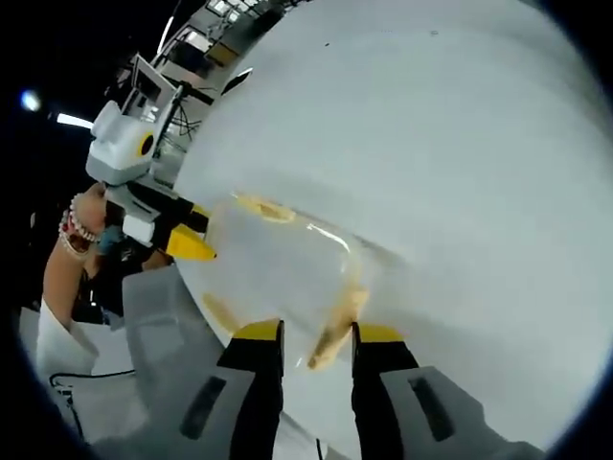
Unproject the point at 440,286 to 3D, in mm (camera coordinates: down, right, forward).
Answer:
(43, 103, 139)

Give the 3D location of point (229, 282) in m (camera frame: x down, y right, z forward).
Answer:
(0.076, -0.131, 0.290)

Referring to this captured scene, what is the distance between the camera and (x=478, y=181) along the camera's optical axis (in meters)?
0.130

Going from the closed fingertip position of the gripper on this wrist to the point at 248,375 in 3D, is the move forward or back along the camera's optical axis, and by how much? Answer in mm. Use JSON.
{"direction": "back", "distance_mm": 66}

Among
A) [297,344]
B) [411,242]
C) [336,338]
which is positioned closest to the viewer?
[336,338]

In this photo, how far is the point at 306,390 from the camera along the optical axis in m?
0.186

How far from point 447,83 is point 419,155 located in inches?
4.54

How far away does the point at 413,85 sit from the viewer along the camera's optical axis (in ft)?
0.567

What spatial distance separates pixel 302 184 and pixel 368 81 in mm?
170

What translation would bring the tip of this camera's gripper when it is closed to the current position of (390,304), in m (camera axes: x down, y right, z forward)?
(0.006, 0.055, 0.032)

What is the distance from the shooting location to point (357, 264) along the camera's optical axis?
0.603ft

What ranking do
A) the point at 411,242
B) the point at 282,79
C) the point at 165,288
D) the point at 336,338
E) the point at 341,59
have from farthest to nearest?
1. the point at 165,288
2. the point at 282,79
3. the point at 341,59
4. the point at 411,242
5. the point at 336,338

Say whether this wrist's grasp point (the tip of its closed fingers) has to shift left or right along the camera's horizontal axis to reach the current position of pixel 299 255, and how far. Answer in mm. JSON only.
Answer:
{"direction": "left", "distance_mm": 27}

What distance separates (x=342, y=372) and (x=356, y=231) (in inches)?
5.68

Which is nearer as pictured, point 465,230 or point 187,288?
point 465,230

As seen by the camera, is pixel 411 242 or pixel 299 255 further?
pixel 299 255

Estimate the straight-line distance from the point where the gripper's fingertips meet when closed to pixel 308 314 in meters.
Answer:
0.083

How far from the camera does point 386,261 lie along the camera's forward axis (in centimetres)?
16.9

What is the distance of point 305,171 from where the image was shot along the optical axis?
0.239m

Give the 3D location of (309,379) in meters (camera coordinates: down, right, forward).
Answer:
(0.165, -0.005, 0.186)

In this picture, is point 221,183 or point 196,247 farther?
point 221,183

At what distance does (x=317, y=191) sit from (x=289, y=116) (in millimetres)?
152

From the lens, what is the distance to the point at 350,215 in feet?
0.645

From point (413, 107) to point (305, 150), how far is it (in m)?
0.144

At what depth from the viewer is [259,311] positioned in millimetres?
244

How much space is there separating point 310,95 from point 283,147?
9.9 cm

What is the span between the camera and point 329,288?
0.195m
